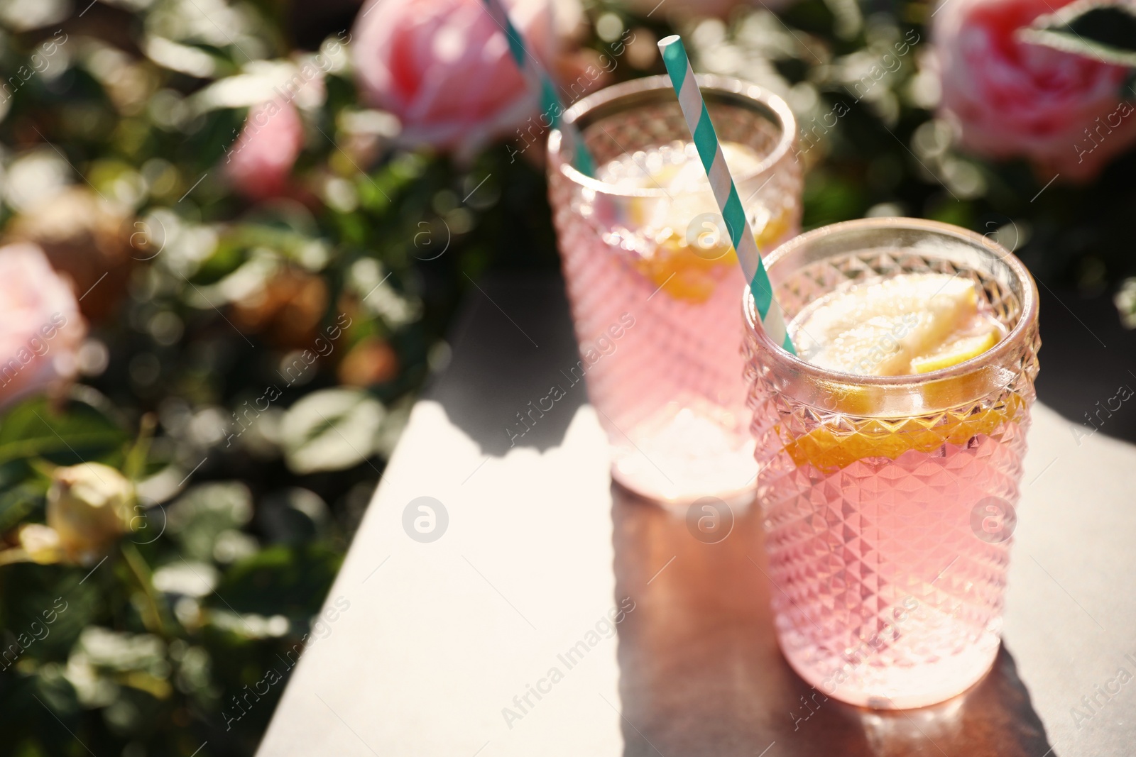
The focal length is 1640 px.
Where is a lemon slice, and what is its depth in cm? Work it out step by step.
Pixel: (900, 436)
Edge pixels: (789, 454), (1025, 413)
Apparent span = √((1025 − 789)² + (454 − 413)²) = 240 px
Actual span ≈ 6.6 cm
Depth = focal length × actual span / apparent span = 1640 × 6.6 / 240 = 45.1 cm
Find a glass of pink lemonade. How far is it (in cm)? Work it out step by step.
Pixel: (891, 453)
Edge pixels: (884, 705), (901, 218)
Apparent span = √((901 − 884)² + (705 − 218)²) = 487 px
Actual span ≈ 14.2 cm
Depth = focal length × actual span / apparent span = 1640 × 14.2 / 487 = 47.8 cm
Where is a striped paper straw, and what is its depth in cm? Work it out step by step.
Pixel: (725, 189)
Edge pixels: (668, 36), (789, 352)
Apparent span = √((789 − 668)² + (352 − 36)²) = 338 px
Actual span ≈ 9.7 cm
Depth = focal length × actual span / apparent span = 1640 × 9.7 / 338 = 47.1 cm
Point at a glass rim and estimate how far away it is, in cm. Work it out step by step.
Pixel: (906, 378)
Edge pixels: (744, 312), (1037, 301)
Apparent span = √((1037 − 744)² + (312 − 301)²) = 293 px
Actual span ≈ 8.2 cm
Depth = focal length × actual span / apparent span = 1640 × 8.2 / 293 = 45.9 cm
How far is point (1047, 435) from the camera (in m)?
0.579
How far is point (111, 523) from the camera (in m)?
0.604
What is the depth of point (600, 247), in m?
0.559
